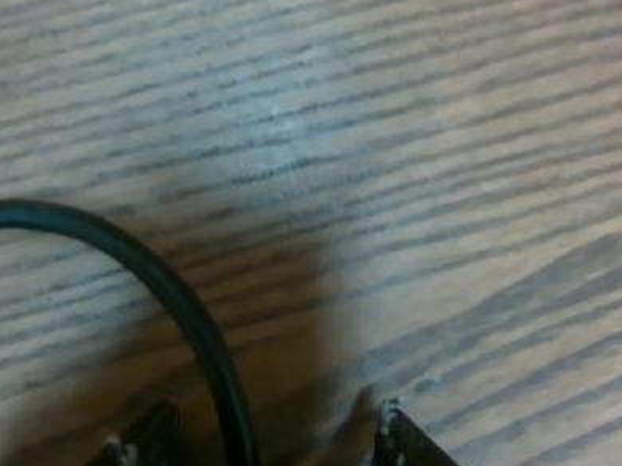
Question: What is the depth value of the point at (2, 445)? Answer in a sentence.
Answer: The camera is separated from the point at (2, 445) by 9.2cm.

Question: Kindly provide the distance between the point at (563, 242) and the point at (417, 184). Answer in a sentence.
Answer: The distance of the point at (563, 242) from the point at (417, 184) is about 3.3cm.

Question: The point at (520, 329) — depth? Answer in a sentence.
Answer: The distance between the lens and the point at (520, 329) is 10.8cm.

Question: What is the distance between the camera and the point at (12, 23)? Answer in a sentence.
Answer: From the lens, the point at (12, 23) is about 9.6cm away.

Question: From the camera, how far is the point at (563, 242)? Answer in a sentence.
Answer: In camera coordinates, the point at (563, 242) has a depth of 11.0cm.

